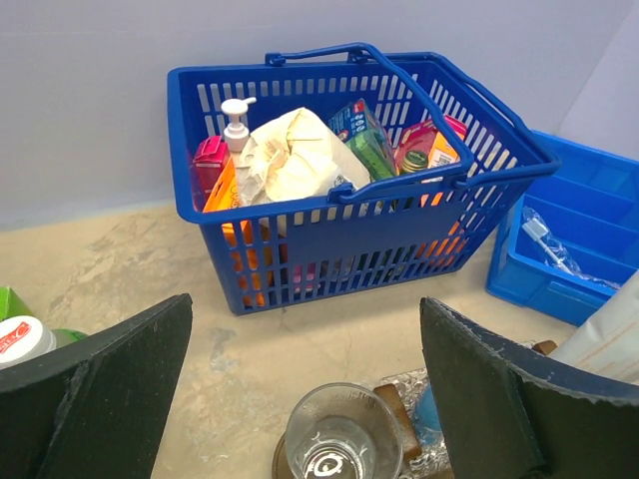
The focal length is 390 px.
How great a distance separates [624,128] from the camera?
740mm

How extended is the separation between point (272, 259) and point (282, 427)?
17.2cm

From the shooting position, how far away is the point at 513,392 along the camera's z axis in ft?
0.252

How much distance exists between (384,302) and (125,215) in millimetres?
402

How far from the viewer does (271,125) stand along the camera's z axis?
0.383m

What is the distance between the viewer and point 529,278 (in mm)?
491

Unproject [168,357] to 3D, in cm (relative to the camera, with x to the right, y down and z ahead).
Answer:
(-5.1, 3.7, 12.5)

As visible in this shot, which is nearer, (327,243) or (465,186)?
(465,186)

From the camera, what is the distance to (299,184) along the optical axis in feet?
1.134

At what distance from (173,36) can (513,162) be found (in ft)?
1.451

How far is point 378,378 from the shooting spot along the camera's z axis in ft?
1.453

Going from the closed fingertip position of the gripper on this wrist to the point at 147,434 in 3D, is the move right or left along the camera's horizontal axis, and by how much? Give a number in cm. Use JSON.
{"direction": "left", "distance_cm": 4.3}

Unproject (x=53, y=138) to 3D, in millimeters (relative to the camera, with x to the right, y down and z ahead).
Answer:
(-360, -138, 509)

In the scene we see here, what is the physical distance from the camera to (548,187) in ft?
2.157

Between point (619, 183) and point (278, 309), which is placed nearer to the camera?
point (278, 309)

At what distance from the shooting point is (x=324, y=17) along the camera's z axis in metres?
0.523

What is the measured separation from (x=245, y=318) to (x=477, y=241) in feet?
1.026

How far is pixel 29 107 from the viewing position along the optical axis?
0.475 m

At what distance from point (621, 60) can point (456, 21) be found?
376mm

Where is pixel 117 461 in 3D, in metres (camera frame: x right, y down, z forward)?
(-0.051, 0.054, 0.094)

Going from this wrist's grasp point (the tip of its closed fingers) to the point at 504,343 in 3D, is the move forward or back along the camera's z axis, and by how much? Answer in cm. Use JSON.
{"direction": "back", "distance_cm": 5.1}

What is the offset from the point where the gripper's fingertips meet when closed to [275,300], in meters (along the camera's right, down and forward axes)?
(-0.054, 0.047, 0.329)

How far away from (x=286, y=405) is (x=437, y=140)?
0.369m

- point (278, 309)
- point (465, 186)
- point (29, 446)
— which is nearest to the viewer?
point (29, 446)

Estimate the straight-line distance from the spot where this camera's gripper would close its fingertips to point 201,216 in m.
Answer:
0.198

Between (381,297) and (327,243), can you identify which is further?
(381,297)

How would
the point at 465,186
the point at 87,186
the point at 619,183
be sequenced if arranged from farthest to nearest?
1. the point at 619,183
2. the point at 87,186
3. the point at 465,186
